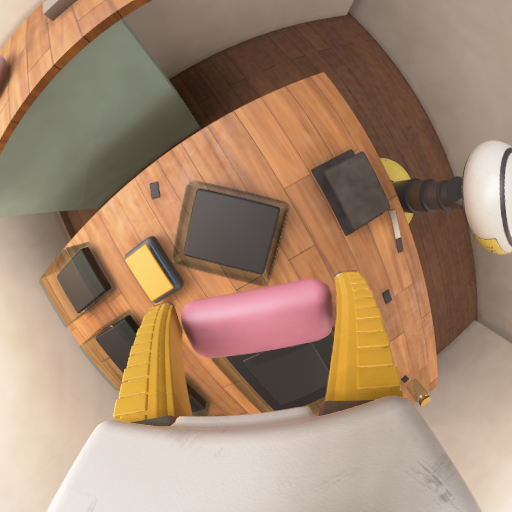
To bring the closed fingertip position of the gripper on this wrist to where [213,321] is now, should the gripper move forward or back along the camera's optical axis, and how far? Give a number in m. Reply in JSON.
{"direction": "back", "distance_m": 0.024}

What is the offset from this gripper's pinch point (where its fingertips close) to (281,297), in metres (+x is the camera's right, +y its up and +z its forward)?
(0.017, 0.011, -0.025)

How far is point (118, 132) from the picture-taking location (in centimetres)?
75.9

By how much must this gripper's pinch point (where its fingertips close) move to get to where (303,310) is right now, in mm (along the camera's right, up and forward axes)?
(31, 2, -27)

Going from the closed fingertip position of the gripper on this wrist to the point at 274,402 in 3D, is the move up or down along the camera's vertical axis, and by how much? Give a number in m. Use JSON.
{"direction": "down", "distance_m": 0.508}

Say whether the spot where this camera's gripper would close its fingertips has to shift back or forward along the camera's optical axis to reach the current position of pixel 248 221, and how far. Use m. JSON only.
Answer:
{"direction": "forward", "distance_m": 0.412}

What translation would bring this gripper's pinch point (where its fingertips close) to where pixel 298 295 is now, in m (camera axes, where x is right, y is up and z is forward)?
(0.028, 0.012, -0.026)

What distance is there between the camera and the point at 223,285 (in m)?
0.662

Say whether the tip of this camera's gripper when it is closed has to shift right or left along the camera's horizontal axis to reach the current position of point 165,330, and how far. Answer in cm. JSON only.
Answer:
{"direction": "left", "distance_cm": 5.2}

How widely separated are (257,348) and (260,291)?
4.2 cm

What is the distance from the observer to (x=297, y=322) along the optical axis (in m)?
0.140

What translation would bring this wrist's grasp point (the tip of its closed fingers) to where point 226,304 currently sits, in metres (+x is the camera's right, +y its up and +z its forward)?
(-0.019, 0.005, -0.022)

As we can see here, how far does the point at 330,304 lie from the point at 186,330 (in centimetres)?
10.0

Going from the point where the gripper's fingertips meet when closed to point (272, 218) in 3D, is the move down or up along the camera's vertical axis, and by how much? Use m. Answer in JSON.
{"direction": "up", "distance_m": 0.135}

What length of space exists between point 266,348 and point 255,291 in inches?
1.67

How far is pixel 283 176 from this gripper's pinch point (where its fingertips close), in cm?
51.0

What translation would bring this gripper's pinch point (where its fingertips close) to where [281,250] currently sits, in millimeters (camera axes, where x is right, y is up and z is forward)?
(74, 53, 476)

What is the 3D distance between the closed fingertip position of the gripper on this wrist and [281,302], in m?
0.032

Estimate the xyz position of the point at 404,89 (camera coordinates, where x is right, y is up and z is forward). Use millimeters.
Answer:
(1161, 1301, 1126)

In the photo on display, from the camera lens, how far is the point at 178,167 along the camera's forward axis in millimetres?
588
